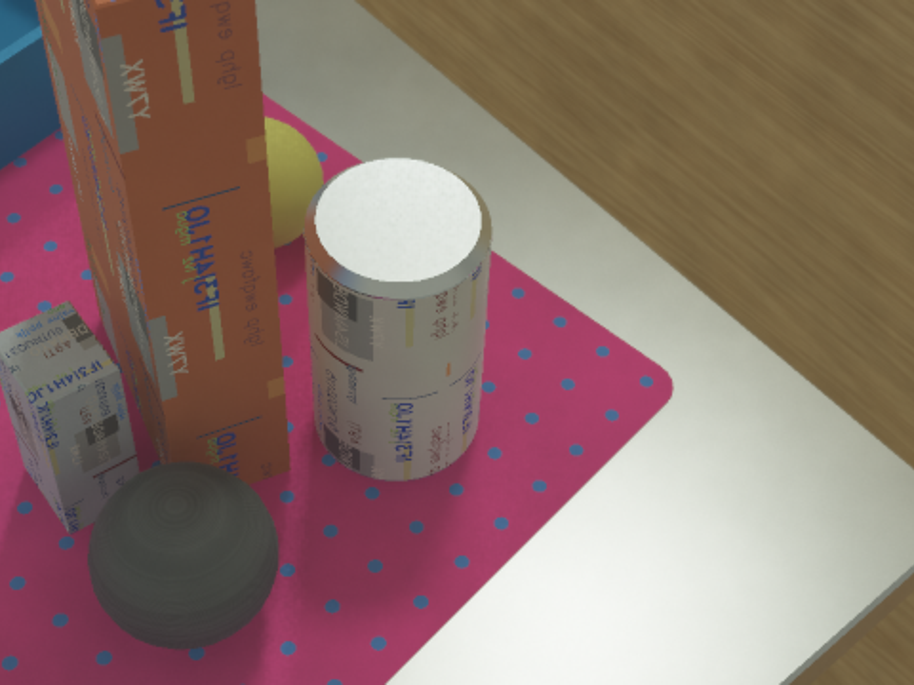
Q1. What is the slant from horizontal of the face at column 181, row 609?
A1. 65°

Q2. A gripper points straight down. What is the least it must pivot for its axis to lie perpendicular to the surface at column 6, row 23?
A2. 0°

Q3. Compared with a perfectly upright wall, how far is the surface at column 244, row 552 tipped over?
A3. 38°

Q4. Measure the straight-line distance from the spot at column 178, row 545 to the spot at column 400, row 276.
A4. 118 mm

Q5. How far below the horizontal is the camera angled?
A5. 52°

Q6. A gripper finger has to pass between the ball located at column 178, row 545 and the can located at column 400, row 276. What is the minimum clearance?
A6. 46 mm

